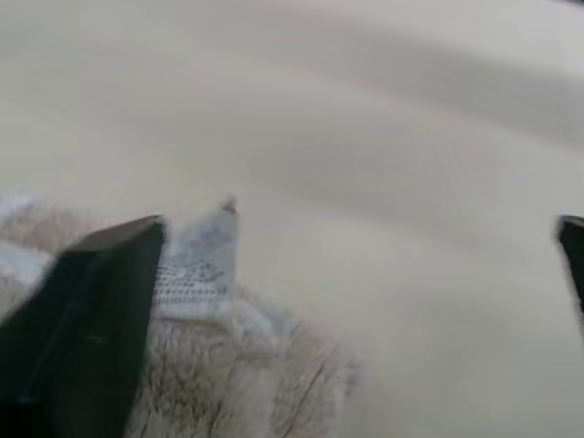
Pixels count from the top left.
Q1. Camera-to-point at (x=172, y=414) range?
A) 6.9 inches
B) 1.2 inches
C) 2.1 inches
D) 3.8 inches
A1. D

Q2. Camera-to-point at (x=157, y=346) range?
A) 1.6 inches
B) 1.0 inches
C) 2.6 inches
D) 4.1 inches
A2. D

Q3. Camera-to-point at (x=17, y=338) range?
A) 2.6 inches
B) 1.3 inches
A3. A

